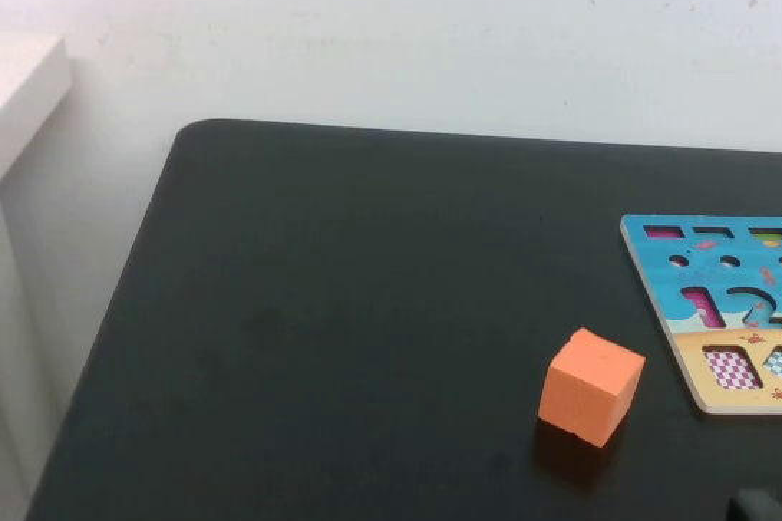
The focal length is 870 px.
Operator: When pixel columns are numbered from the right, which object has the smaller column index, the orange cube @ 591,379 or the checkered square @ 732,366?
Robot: the checkered square
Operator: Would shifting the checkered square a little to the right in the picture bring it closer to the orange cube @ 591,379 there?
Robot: no
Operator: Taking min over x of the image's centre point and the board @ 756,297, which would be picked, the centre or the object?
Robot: the centre
